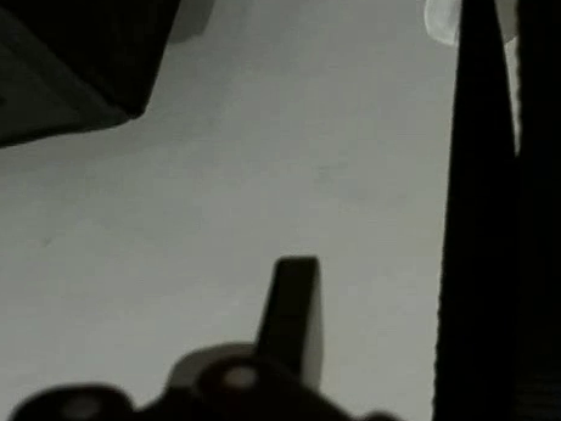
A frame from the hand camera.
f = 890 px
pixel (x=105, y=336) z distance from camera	80.8 cm
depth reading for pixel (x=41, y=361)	84.7 cm
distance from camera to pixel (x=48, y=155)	99.4 cm
